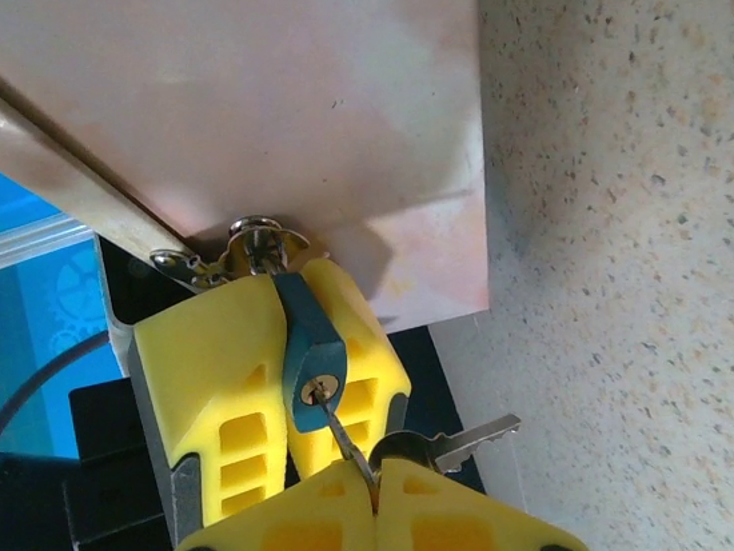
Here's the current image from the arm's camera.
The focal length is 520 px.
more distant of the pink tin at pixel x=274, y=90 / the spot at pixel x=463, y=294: the spot at pixel x=463, y=294
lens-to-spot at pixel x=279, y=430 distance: 11.0 cm
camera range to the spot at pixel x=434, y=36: 8.3 cm
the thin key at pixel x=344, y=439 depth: 9.7 cm
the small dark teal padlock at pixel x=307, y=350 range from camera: 9.6 cm
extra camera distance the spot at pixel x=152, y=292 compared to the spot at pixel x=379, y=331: 6.3 cm
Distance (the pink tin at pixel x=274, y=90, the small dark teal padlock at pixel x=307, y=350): 4.5 cm
